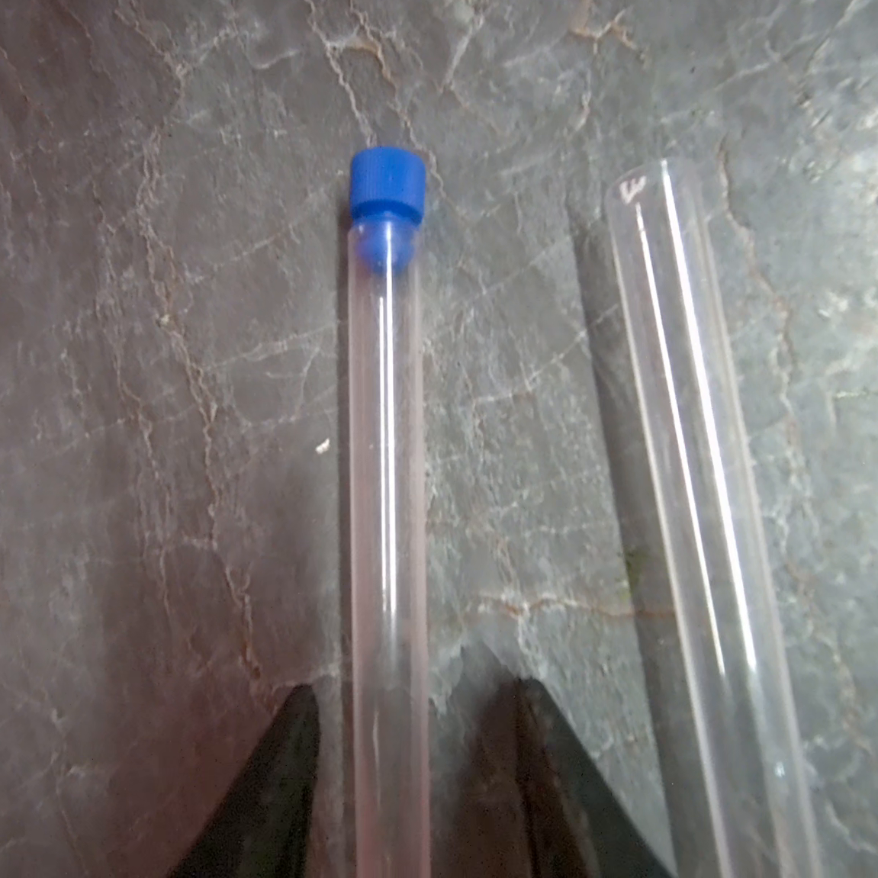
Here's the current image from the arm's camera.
> If you stood facing the lens, would the bright blue stopper cap at [388, 170] be on your right compared to the tube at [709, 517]?
Yes.
> The tube would fall on which page of a book spread, left or right, if the image is printed as-is?
Right.
